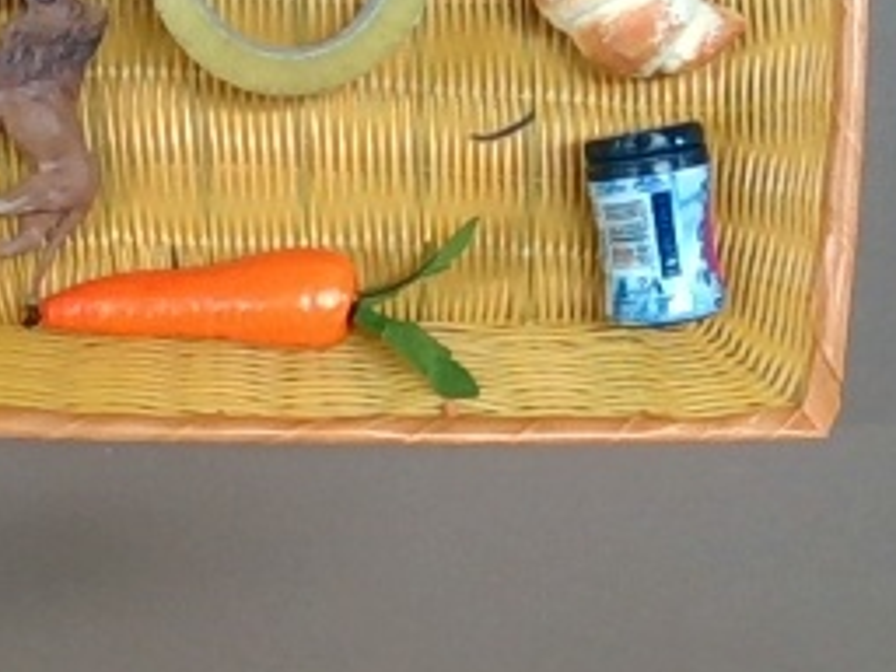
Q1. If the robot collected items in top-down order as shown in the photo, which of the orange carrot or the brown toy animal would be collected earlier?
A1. The brown toy animal.

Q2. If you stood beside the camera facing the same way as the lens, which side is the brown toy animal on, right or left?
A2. Left.

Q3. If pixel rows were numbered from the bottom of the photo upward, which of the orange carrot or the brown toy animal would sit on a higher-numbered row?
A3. The brown toy animal.

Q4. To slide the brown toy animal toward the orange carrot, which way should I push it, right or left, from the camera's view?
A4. Right.

